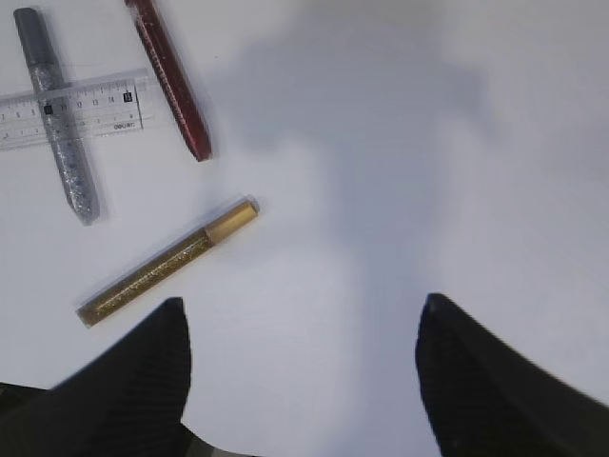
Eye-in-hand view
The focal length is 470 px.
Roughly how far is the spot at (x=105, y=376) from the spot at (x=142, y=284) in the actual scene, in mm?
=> 220 mm.
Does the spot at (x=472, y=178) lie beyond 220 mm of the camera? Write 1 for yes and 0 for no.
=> 1
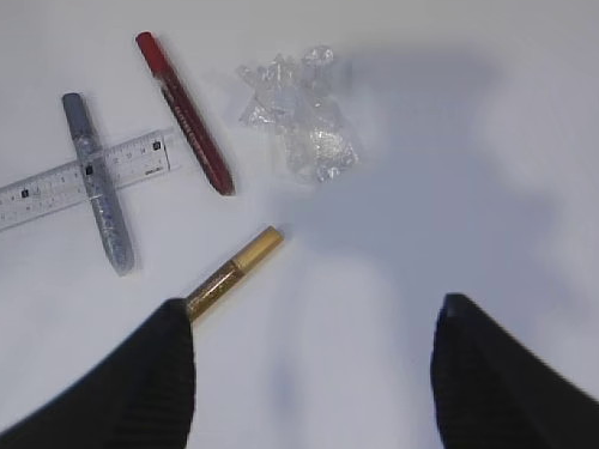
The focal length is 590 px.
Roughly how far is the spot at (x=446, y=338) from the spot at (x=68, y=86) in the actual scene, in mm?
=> 378 mm.
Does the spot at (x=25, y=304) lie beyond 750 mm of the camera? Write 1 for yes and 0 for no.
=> 0
